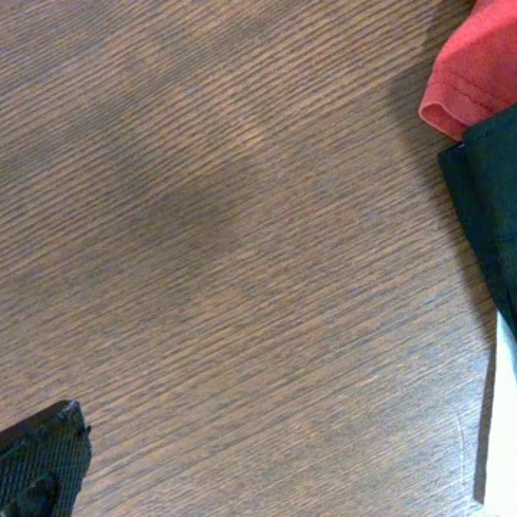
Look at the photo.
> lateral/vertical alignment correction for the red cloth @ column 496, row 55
Right: 0.073 m and up: 0.068 m.
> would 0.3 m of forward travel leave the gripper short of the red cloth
No.
